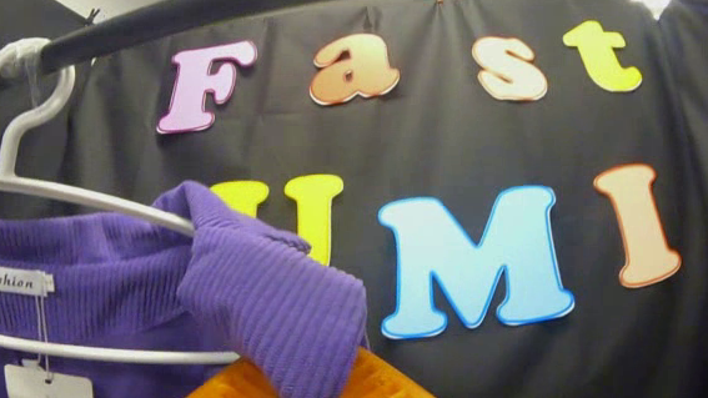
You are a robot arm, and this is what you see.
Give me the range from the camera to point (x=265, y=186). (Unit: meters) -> 0.894
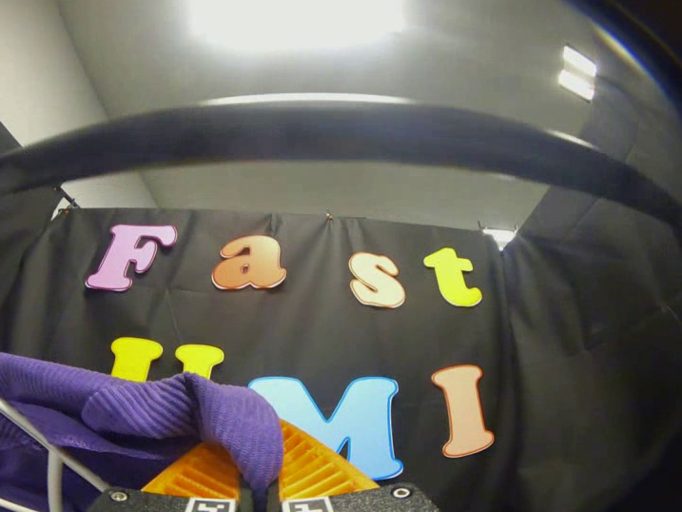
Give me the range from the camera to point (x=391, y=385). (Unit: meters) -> 0.659
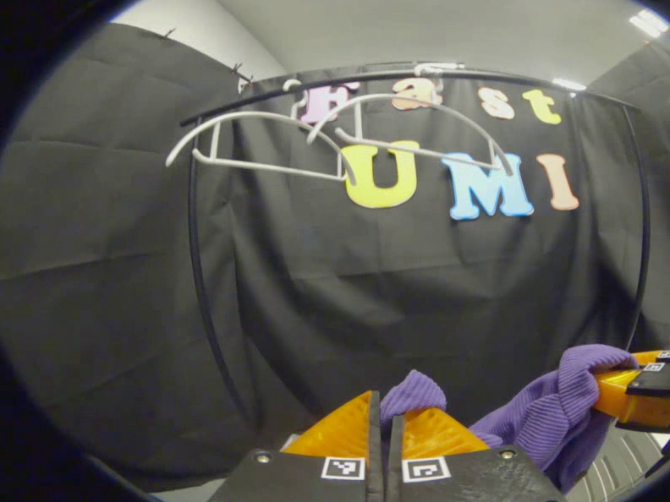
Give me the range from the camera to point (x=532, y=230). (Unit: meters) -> 0.830
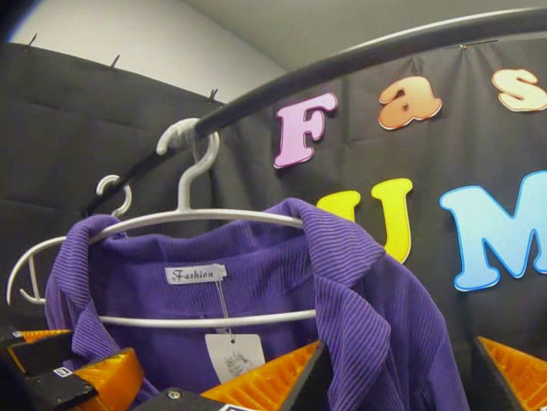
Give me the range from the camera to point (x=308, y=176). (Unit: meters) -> 1.066
